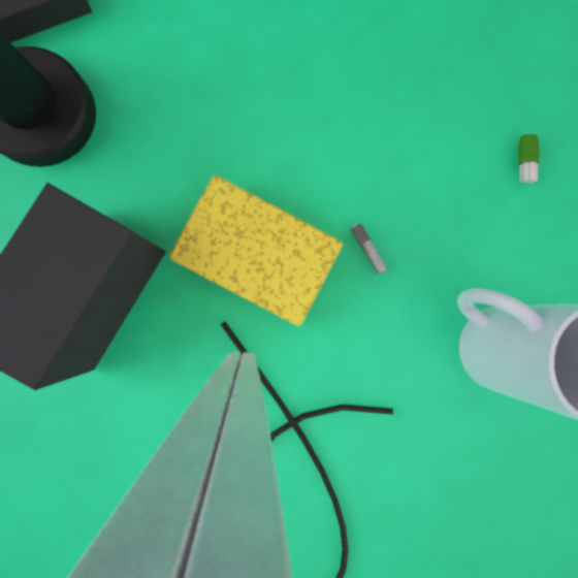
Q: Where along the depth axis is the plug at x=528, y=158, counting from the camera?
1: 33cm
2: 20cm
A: 1
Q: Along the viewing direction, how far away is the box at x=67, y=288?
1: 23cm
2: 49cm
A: 1
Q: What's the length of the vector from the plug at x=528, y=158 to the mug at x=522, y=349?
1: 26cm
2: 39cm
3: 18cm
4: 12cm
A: 3
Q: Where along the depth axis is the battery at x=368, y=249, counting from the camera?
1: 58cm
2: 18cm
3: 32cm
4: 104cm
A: 3
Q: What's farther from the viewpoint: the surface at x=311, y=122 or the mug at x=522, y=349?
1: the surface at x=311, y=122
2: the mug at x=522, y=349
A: 1
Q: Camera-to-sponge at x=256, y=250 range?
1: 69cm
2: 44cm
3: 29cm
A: 3
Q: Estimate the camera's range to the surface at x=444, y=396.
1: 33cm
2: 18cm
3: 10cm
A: 1
